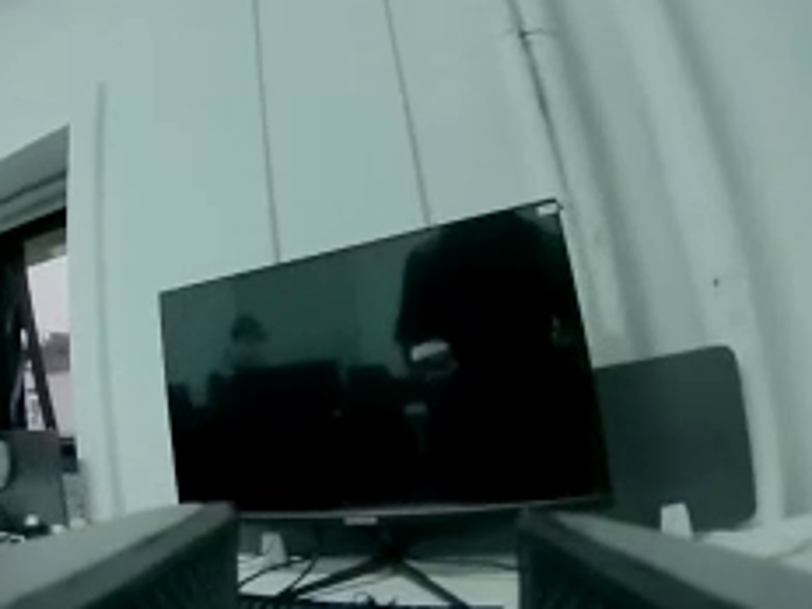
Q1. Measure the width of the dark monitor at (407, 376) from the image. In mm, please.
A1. 350 mm wide.

